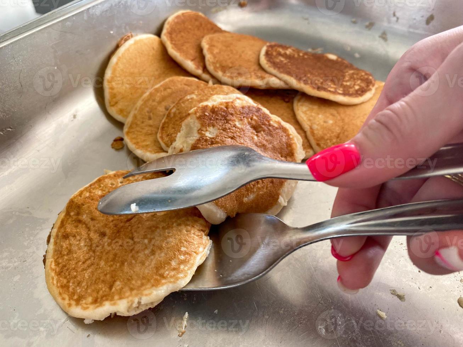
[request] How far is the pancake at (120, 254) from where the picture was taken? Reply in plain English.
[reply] Looks like 21.3 centimetres.
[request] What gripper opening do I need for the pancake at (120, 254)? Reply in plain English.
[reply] roughly 7.3 centimetres
